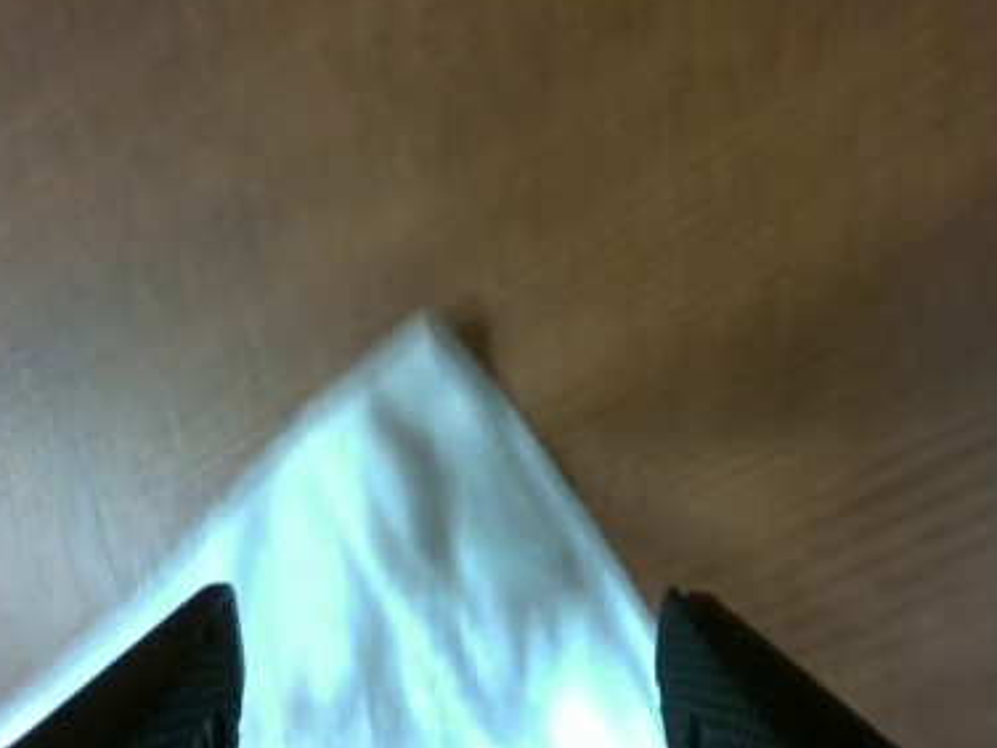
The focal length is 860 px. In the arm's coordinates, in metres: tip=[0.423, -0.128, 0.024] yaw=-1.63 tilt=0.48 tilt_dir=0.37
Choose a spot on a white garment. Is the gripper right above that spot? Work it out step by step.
White garment: pixel (452, 624)
Spot straight below the gripper: (516, 551)
Offset right in the image ≈ -0.009 m
Offset up in the image ≈ -0.012 m
Image right, in the arm's axes = (cos(yaw), sin(yaw)) = (cos(-1.63), sin(-1.63)) = (-0.059, -0.998)
Image up, in the arm's axes = (-sin(yaw), cos(yaw)) = (0.998, -0.059)
Move = offset right · image right + offset up · image up = -0.009 · (-0.059, -0.998) + (-0.012) · (0.998, -0.059) = (-0.011, 0.010) m
Goal = tip + move = (0.423, -0.128) + (-0.011, 0.010) = (0.412, -0.118) m
Distance to move = √((-0.011)² + 0.010²) = 0.015 m
Lined up (within 0.02 m)? 0.015 < 0.02, so yes
